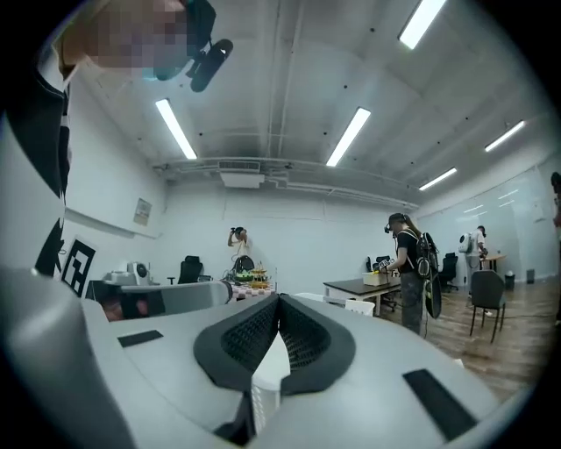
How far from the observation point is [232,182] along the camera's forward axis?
2869 mm

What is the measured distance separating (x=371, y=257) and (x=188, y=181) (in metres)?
5.529

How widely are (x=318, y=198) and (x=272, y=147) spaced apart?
1755 mm

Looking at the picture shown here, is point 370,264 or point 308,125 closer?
point 308,125

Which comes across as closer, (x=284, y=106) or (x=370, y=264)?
(x=284, y=106)

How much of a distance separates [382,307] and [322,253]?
73.44 inches

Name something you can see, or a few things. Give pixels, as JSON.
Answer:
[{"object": "backpack", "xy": [427, 248]}]

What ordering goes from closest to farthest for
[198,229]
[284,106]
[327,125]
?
[284,106] → [327,125] → [198,229]

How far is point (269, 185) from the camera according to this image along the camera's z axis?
336.1 cm

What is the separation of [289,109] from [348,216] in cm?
294.1

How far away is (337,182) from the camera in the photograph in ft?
11.190

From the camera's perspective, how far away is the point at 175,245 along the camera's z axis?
8.903 feet

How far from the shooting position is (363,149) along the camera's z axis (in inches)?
104.78

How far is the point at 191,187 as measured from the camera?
3.084 meters

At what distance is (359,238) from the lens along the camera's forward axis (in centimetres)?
333.1

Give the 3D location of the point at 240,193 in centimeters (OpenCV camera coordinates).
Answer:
(-101.9, -86.8, 322.3)

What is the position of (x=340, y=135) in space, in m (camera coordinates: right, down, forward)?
(1.294, -1.987, 2.364)

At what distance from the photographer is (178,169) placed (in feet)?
7.990
